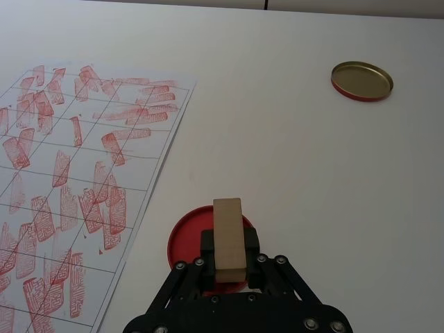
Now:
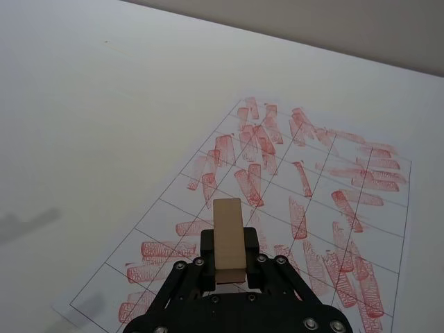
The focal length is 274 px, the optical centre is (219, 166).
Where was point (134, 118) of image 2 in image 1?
out of view
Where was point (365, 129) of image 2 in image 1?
[151, 71]
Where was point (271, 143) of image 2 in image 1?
[50, 105]
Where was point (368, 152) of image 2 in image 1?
[150, 91]
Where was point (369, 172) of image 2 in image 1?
[145, 109]
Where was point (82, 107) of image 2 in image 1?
out of view
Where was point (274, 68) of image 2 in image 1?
[72, 32]
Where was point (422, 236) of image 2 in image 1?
[180, 153]
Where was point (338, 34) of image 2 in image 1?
out of view
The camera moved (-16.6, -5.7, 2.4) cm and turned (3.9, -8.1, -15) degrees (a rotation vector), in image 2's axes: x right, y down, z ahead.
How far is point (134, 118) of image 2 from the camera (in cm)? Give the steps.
In image 1: out of view, so can't triangulate
Estimated depth ≈ 29.6 cm
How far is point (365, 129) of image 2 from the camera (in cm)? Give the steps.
In image 1: (151, 71)
Lens distortion: small
Without the rotation = (151, 71) rotated by (-3.9, 8.1, 15) degrees = (215, 84)
Disparity in x = 215 − 365 = -150 px
Pixels from centre = 215 − 219 = -4 px
Depth = (focal length × move right − pixels from centre × move ahead) ÷ disparity = (274 × (-16.6) − (-4) × 2.4) ÷ (-150) = (-4548.4 − (-9.6)) ÷ (-150) = -4538.8 ÷ (-150) = 30.3 cm
